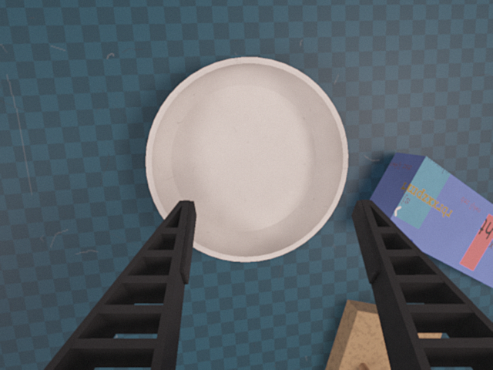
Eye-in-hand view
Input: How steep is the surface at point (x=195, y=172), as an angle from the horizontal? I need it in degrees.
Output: 0
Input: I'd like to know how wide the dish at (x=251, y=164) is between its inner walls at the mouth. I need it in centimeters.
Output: 11
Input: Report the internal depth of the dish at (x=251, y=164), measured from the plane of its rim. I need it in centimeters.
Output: 2
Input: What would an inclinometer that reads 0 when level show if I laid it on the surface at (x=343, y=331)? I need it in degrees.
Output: 90
